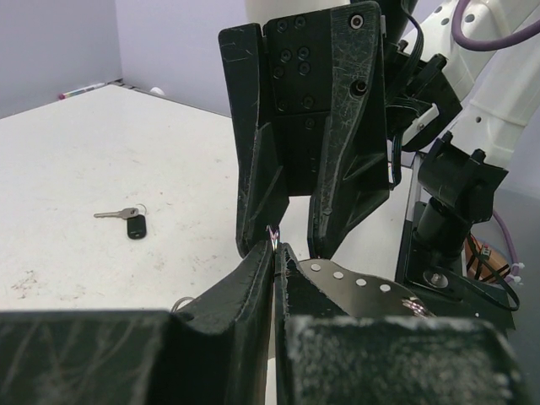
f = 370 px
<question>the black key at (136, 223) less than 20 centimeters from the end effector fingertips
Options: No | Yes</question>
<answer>No</answer>
